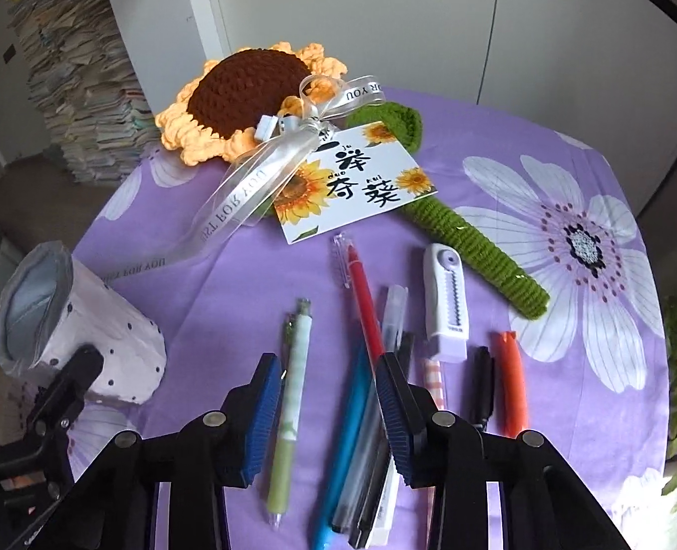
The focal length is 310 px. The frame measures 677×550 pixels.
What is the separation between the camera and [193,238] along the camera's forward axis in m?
0.205

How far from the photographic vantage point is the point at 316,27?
0.437m

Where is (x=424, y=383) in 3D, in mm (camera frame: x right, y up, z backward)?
(48, -60, -160)

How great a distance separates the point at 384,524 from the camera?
0.376 ft

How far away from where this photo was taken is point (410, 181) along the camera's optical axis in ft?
0.667

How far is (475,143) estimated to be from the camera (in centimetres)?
27.8

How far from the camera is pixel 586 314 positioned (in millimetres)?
176

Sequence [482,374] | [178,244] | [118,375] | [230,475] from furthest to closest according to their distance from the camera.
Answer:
1. [178,244]
2. [482,374]
3. [118,375]
4. [230,475]

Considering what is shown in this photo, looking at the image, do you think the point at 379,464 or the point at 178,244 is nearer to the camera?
the point at 379,464

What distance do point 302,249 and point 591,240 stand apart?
0.257 m

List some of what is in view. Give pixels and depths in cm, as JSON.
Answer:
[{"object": "table", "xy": [581, 389], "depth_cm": 14.8}, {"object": "orange marker", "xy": [514, 384], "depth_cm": 14.7}]

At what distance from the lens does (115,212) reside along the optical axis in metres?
0.250

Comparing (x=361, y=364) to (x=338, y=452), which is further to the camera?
(x=361, y=364)

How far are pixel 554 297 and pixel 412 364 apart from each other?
4.82 inches

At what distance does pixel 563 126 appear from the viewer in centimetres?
45.0

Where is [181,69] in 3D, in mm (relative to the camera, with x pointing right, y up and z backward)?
(-333, 447, -492)

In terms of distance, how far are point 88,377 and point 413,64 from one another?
624 millimetres

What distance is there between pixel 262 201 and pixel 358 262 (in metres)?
0.073
